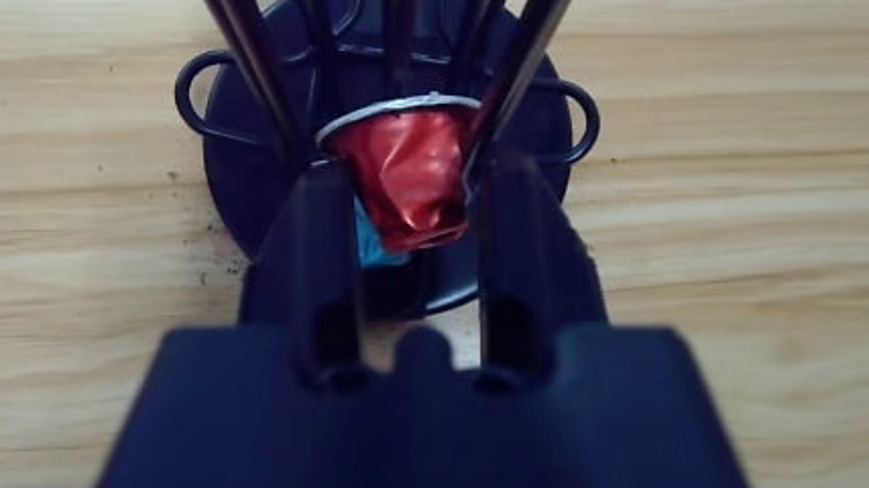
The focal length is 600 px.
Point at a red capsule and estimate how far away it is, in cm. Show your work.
Pixel: (410, 155)
Edge pixels: (395, 101), (415, 250)
Apparent size = √((415 - 395)² + (250 - 101)²) = 150 px
Actual size ≈ 2.9 cm
Distance from the camera = focal length · actual size / apparent size = 600 · 2.9 / 150 = 11.6 cm
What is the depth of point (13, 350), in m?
0.166
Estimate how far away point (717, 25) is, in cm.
20.8
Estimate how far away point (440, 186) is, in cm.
11.6
